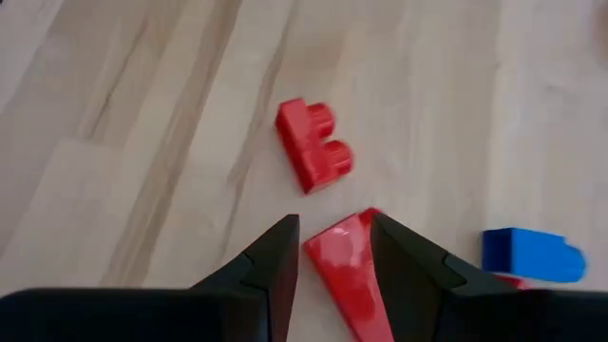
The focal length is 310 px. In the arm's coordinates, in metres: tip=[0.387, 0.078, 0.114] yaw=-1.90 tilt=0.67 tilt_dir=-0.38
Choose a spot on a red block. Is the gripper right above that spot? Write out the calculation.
Red block: at (347, 271)
Going straight down, the gripper lands at: (317, 243)
Error right in the picture ≈ 0.019 m
Error up in the picture ≈ -0.016 m
Picture right, in the arm's axes = (cos(yaw), sin(yaw)) = (cos(-1.90), sin(-1.90)) = (-0.323, -0.946)
Picture up, in the arm's axes = (-sin(yaw), cos(yaw)) = (0.946, -0.323)
Move = error right × picture right + error up × picture up = 0.019 × (-0.323, -0.946) + (-0.016) × (0.946, -0.323) = (-0.021, -0.013) m
New position = tip + move = (0.387, 0.078) + (-0.021, -0.013) = (0.366, 0.065) m
Distance to move = √((-0.021)² + (-0.013)²) = 0.025 m
Lined up (within 0.02 m)? 0.025 ≥ 0.02, so no
